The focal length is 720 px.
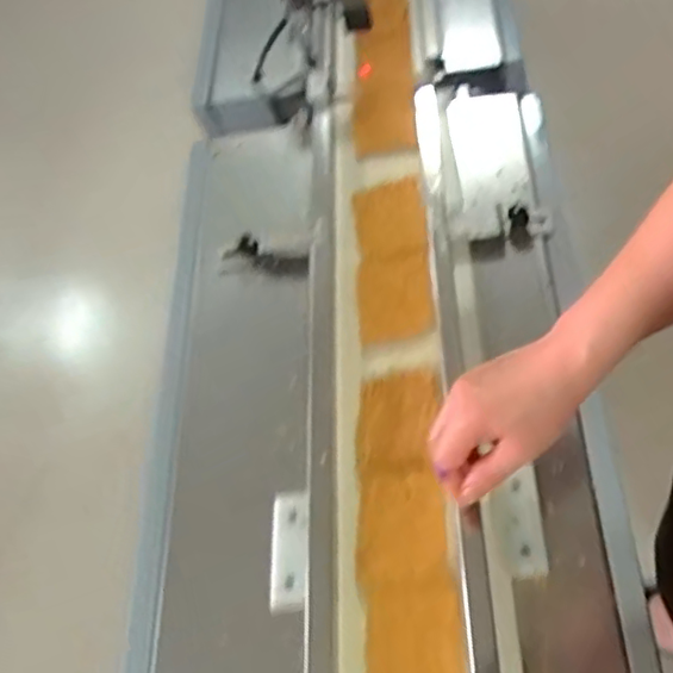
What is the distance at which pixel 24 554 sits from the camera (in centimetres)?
125.9

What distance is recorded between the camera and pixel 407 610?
540mm

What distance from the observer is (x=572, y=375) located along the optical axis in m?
0.46

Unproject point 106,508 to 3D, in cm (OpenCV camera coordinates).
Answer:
(-37.2, 28.1, 129.3)

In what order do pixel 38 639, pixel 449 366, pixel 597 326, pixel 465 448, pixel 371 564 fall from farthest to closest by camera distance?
1. pixel 38 639
2. pixel 449 366
3. pixel 371 564
4. pixel 465 448
5. pixel 597 326

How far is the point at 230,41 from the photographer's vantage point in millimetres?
1104

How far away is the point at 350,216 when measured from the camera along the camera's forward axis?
71.4 cm

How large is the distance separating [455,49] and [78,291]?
5.401 ft

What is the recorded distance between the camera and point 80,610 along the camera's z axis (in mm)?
1280

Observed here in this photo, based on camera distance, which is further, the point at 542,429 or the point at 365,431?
the point at 365,431

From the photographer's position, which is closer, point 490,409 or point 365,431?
point 490,409

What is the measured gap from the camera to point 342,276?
679mm

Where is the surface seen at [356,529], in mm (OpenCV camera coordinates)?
(19, 147, 567)

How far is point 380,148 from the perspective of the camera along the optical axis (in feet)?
2.49

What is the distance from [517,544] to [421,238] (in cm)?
29.9

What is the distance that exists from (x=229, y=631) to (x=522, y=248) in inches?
16.21

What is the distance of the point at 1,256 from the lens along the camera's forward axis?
206.3cm

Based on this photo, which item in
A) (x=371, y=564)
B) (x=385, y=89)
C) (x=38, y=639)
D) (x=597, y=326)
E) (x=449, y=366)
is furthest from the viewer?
(x=38, y=639)

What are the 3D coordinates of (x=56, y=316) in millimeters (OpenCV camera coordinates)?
(-793, -66, 2237)

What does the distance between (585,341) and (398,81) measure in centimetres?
47.0

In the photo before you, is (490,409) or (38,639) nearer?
(490,409)

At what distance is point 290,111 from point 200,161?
0.462ft

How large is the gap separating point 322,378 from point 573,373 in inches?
9.23
